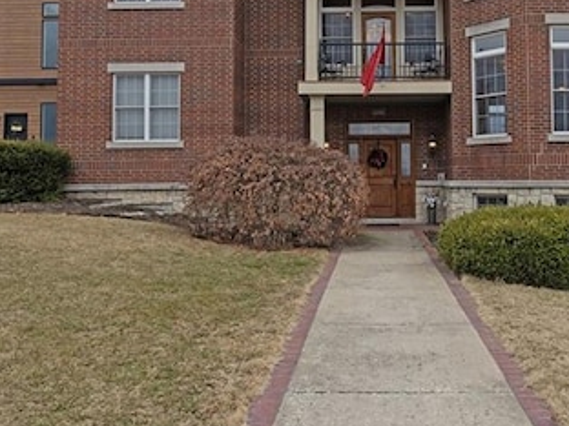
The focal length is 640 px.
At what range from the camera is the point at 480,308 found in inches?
300

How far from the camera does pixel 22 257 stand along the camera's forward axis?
10035 millimetres

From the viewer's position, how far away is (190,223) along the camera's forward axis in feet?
43.3

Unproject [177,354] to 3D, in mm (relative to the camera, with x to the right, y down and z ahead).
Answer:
(-924, 1248, 6036)

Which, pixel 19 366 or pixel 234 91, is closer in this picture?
pixel 19 366

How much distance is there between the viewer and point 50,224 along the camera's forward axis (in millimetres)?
13061

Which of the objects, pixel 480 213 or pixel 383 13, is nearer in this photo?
pixel 480 213

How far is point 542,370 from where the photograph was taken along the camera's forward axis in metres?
5.45

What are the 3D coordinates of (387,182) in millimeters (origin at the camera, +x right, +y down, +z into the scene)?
(2860, -836, 17357)

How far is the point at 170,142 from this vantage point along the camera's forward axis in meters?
16.0

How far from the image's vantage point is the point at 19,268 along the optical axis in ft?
30.8

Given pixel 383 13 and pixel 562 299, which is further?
pixel 383 13

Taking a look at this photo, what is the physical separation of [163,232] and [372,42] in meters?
7.62

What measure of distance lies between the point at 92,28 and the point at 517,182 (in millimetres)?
10893

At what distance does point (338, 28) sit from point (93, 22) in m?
6.20

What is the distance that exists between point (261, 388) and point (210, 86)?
1153 cm

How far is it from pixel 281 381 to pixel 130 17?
504 inches

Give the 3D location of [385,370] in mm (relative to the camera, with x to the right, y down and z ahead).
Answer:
(929, 1419, 5823)

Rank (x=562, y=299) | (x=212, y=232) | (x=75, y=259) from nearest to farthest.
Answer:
(x=562, y=299) < (x=75, y=259) < (x=212, y=232)

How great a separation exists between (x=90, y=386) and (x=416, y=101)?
13.2m

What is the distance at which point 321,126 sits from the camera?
1565 centimetres

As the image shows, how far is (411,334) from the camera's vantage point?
6848mm

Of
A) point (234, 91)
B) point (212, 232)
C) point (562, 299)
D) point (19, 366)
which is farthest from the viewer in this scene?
point (234, 91)
